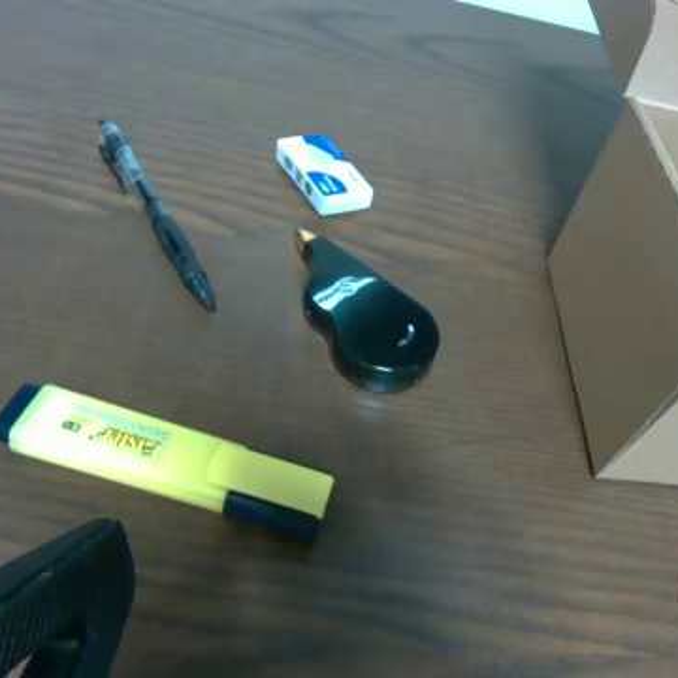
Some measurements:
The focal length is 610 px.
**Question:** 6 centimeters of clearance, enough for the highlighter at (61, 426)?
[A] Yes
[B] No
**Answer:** [A]

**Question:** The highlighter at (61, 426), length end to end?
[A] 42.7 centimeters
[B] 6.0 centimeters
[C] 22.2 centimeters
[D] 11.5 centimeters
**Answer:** [D]

